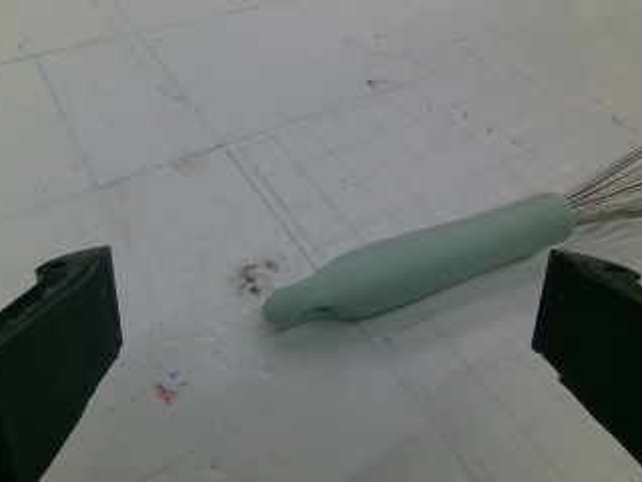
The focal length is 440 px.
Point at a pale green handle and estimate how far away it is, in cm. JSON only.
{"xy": [396, 270], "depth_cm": 15.9}
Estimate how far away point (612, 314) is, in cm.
7.7
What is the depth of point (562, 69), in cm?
29.0
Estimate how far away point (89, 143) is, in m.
0.219
